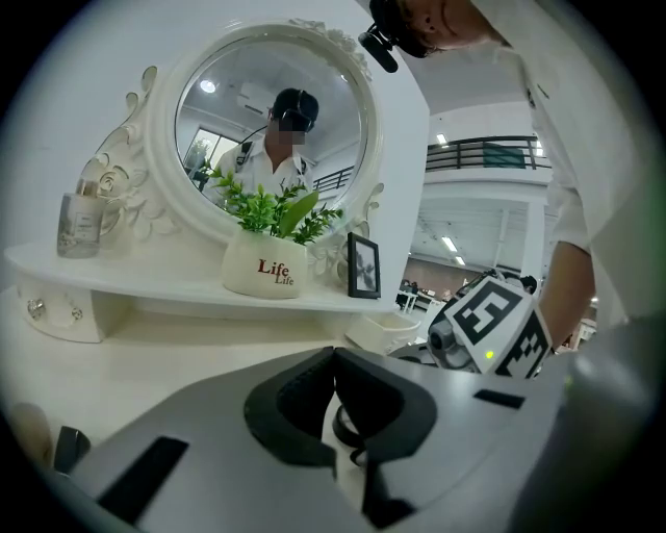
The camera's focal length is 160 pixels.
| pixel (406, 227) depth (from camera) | 65.1 centimetres |
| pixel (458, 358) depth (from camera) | 11.0 centimetres |
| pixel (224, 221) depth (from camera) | 22.3 centimetres |
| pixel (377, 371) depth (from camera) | 6.9 centimetres |
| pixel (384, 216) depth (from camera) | 52.6 centimetres |
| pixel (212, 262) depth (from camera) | 22.7 centimetres |
